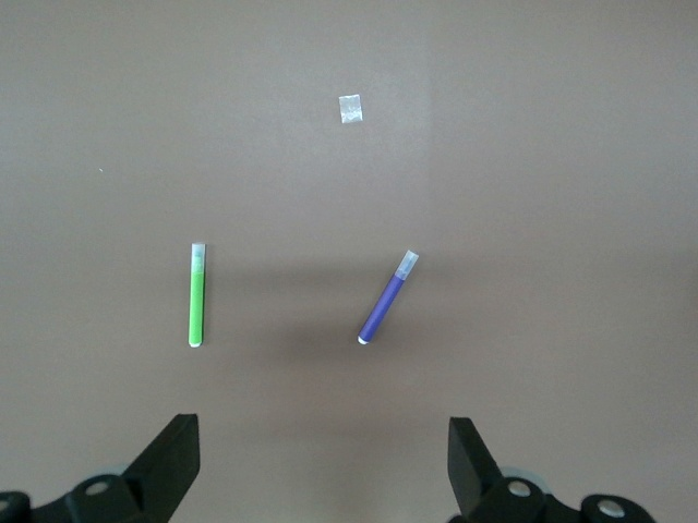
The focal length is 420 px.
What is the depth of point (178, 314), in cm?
53.4
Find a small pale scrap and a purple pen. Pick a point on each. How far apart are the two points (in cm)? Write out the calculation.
Small pale scrap: pixel (350, 104), depth ≈ 48.7 cm
Purple pen: pixel (408, 262), depth ≈ 52.2 cm
Offset in the image plane ≈ 19.6 cm
Depth offset = 52.2 - 48.7 = 3.5 cm
Total distance = √(offset in the image plane² + depth offset²) = √(19.6² + 3.5²) = 19.9 cm
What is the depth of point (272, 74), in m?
0.480
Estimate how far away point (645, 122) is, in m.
0.493
